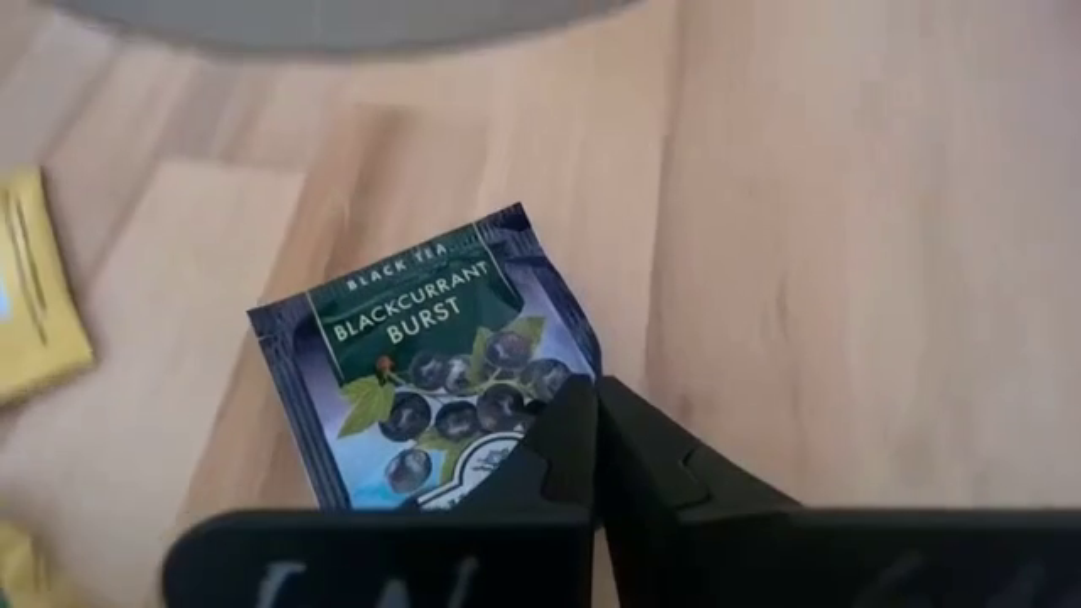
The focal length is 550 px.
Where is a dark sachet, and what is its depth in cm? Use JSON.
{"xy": [423, 353], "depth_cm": 11.7}
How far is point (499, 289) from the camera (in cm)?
12.3
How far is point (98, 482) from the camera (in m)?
0.112
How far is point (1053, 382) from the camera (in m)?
0.122
